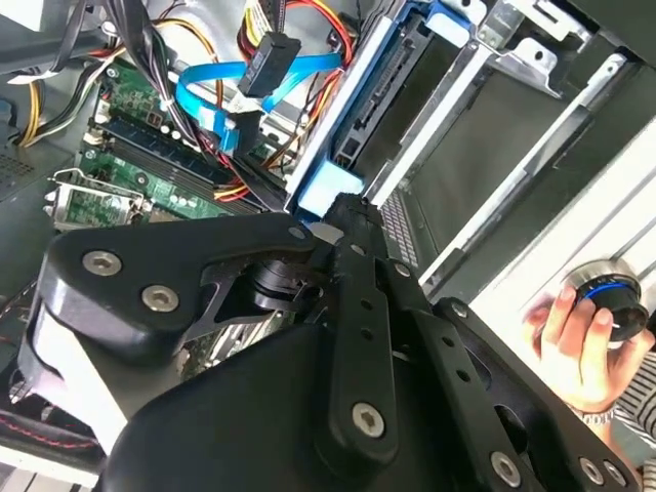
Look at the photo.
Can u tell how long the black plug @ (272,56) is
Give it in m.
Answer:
Approx. 0.024 m
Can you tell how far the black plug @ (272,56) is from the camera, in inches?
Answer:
Approx. 5.4 in
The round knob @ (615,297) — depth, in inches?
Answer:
Approx. 14.6 in
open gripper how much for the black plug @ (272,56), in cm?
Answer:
Approx. 1.3 cm
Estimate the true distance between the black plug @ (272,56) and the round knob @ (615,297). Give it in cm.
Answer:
Approx. 38.4 cm
